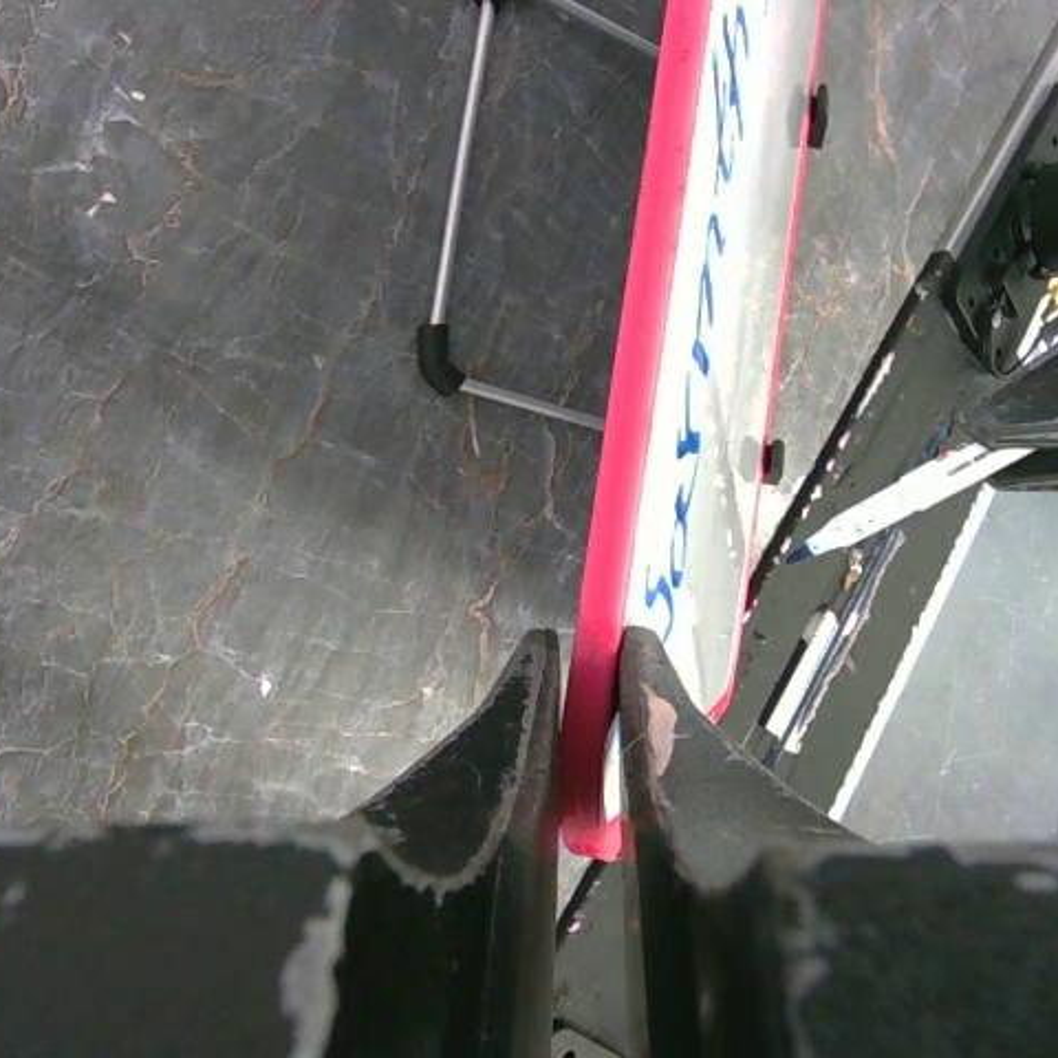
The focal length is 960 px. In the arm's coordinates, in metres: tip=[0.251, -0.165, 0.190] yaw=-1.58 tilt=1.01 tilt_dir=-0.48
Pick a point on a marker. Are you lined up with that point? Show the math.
Marker: pixel (966, 463)
Going straight down, the gripper lands at: (246, 577)
Gap right in the picture ≈ 0.128 m
Gap up in the picture ≈ 0.032 m
Picture right, in the arm's axes = (cos(yaw), sin(yaw)) = (cos(-1.58), sin(-1.58)) = (-0.009, -1.000)
Picture up, in the arm's axes = (-sin(yaw), cos(yaw)) = (1.000, -0.009)
Move = gap right · picture right + gap up · picture up = 0.128 · (-0.009, -1.000) + 0.032 · (1.000, -0.009) = (0.031, -0.128) m
Target = tip + move = (0.251, -0.165) + (0.031, -0.128) = (0.282, -0.293) m
Distance to move = √(0.031² + (-0.128)²) = 0.132 m
Lined up (within 0.02 m)? 0.132 ≥ 0.02, so no
